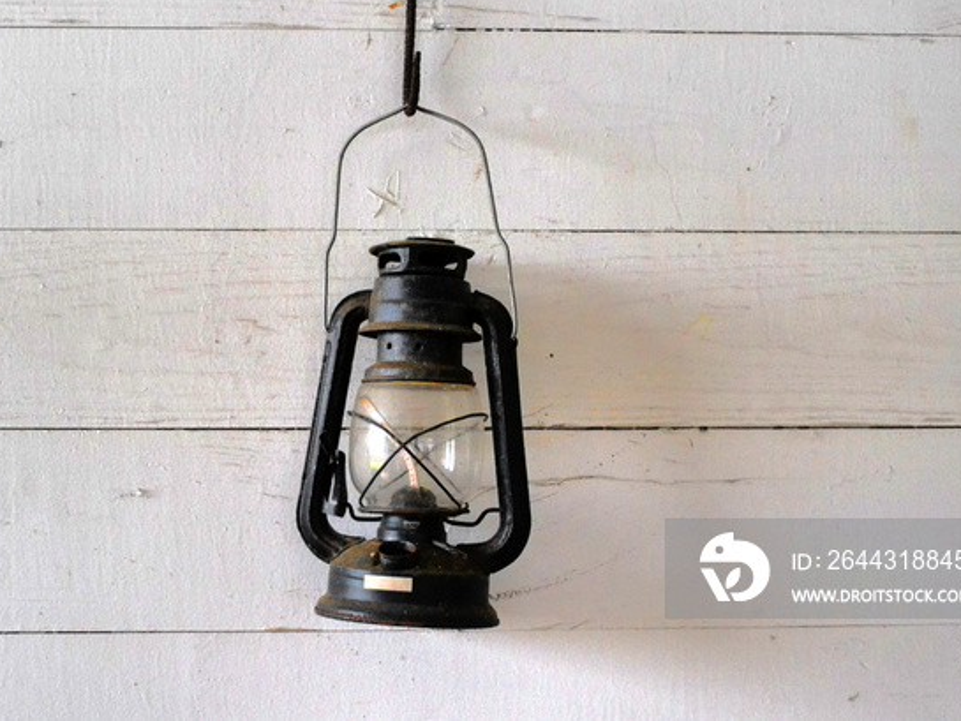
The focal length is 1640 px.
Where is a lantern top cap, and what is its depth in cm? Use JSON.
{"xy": [422, 256], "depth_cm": 108.0}
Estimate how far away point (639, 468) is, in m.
1.165
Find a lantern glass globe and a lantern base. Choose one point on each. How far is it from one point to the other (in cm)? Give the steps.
Lantern glass globe: pixel (418, 446), depth ≈ 107.4 cm
Lantern base: pixel (408, 587), depth ≈ 103.2 cm
Offset in the image plane ≈ 8.6 cm
Depth offset = 107.4 - 103.2 = 4.2 cm
Straight-line distance = sqrt(offset in the image plane^2 + depth offset^2) = sqrt(8.6^2 + 4.2^2) = 9.6 cm
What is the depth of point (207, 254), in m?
1.174
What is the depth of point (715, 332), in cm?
117.6
